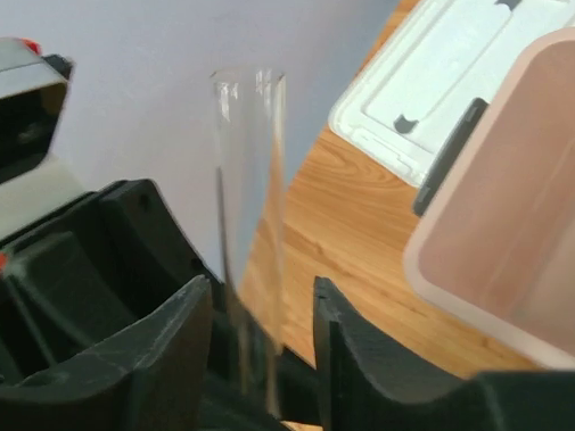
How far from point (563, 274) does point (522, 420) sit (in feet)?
1.421

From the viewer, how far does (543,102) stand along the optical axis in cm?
36.6

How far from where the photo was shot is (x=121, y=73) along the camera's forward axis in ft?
1.806

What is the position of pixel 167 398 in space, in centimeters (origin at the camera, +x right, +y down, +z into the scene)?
(-2.3, 3.5, 9.3)

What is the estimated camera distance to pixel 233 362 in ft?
0.554

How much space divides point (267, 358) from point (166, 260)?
52 millimetres

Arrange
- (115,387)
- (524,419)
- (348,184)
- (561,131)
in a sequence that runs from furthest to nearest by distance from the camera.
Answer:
(348,184)
(561,131)
(115,387)
(524,419)

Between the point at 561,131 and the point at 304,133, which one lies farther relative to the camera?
the point at 304,133

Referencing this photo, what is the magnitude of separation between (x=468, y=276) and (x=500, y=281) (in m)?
0.047

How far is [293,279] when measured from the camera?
0.603 m

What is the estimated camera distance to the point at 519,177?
0.380m

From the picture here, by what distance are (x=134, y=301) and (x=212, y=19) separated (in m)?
0.495

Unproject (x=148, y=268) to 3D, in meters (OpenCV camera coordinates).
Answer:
(-0.051, 0.020, 0.180)

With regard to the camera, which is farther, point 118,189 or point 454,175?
point 454,175

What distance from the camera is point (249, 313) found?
0.530ft

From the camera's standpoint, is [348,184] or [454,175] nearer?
[454,175]

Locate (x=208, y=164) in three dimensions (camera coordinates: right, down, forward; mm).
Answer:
(-105, -68, 655)

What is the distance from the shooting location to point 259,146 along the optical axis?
0.149 meters

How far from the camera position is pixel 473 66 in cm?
56.1

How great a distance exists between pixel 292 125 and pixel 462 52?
249 mm

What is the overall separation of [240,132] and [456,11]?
1.847 feet

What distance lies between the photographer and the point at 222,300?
0.190 metres

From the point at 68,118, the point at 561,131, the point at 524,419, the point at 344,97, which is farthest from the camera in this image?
the point at 344,97
